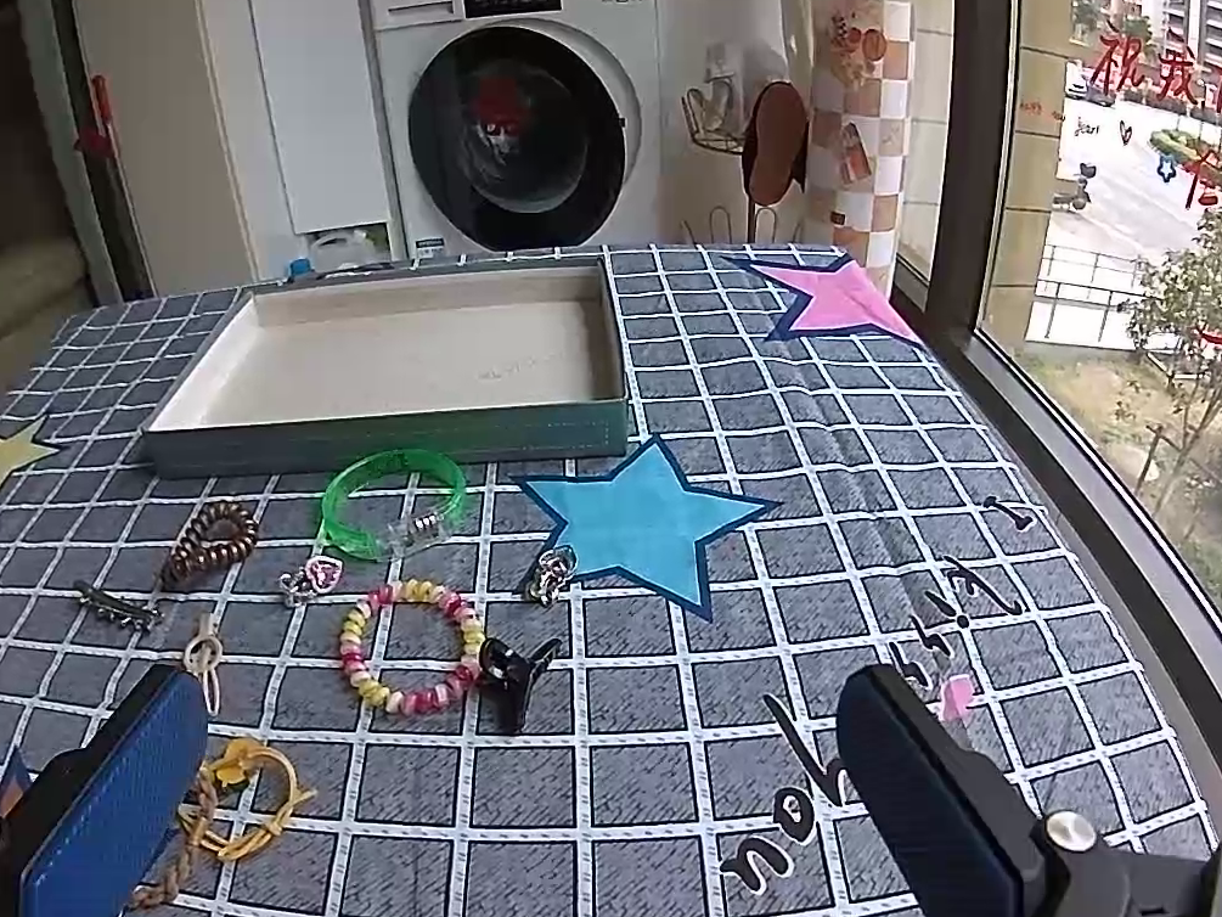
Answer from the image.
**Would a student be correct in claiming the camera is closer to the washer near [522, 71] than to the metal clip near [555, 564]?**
no

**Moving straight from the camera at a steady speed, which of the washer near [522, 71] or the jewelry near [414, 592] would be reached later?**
the washer

